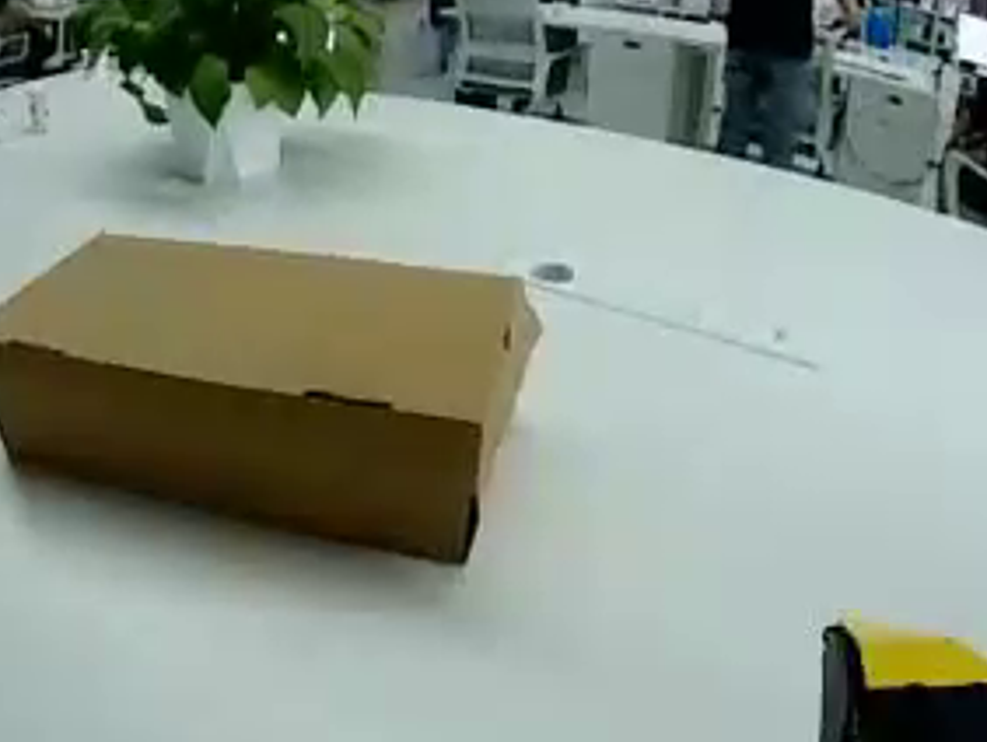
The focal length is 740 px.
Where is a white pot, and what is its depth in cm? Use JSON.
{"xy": [232, 152], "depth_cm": 88.1}
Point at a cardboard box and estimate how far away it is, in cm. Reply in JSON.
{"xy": [295, 390], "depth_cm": 33.2}
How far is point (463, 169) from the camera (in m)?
0.945
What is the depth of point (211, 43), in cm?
77.2
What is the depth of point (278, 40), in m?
0.800
